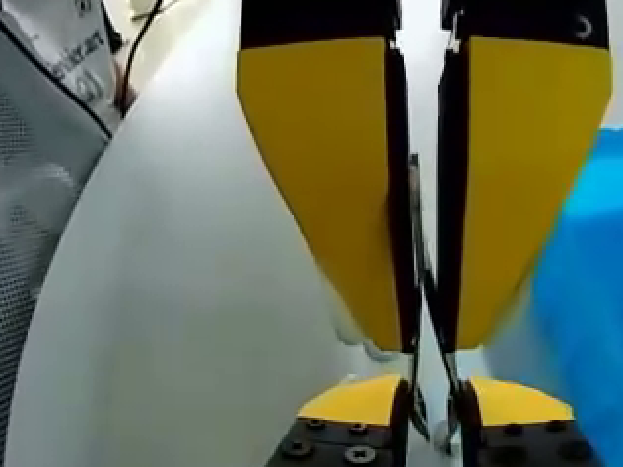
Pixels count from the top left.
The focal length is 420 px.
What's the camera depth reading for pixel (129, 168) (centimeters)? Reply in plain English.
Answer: The camera is 29.0cm from pixel (129, 168).
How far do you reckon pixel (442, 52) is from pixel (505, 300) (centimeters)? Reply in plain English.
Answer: The distance is about 34.8cm.
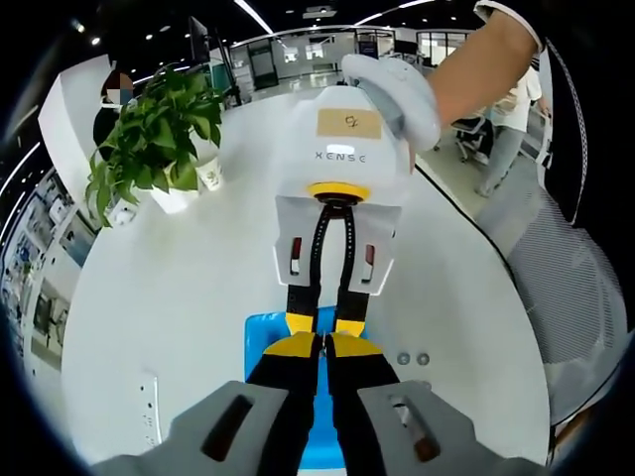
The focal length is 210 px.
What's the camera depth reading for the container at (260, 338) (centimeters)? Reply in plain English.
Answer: The camera is 20.6cm from the container at (260, 338).
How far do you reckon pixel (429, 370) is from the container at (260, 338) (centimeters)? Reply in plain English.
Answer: The distance is about 19.7cm.
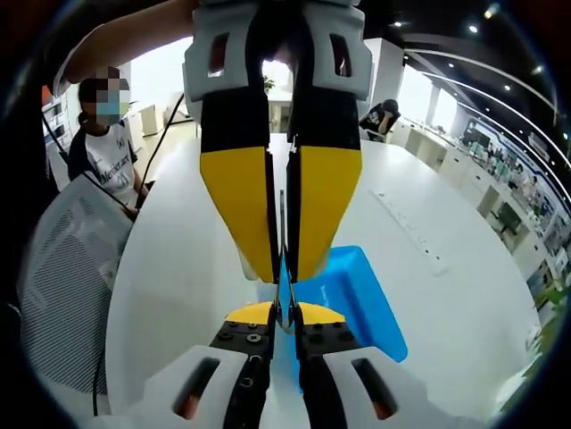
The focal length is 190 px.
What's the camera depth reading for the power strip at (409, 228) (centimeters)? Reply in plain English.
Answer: The camera is 37.0cm from the power strip at (409, 228).
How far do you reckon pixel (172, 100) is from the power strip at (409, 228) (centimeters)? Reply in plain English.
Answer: The distance is about 478.7cm.
